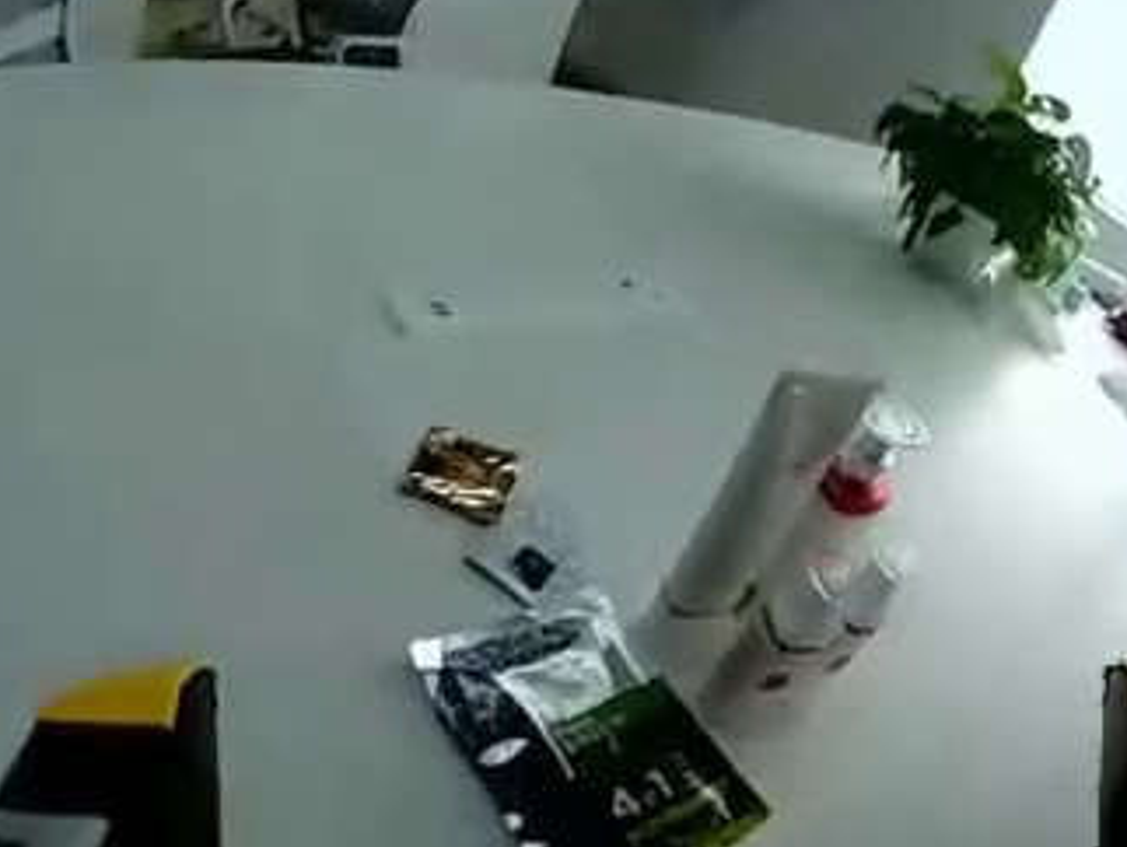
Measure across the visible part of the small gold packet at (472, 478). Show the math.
Real size ≈ 6.4 cm
Edge pixels: (415, 454), (512, 495)
Size in pixels = sqrt((512 - 415)^2 + (495 - 454)^2) = 105 px
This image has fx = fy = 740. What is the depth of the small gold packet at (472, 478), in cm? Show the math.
Depth = focal length * real size / size in pixels = 740 * 6.4 / 105 = 45.1 cm
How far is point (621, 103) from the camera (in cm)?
123.9
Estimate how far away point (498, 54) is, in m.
2.899
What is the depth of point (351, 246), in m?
0.580
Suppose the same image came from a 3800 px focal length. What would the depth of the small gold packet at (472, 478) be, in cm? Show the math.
Depth = focal length * real size / size in pixels = 3800 * 6.4 / 105 = 231.6 cm
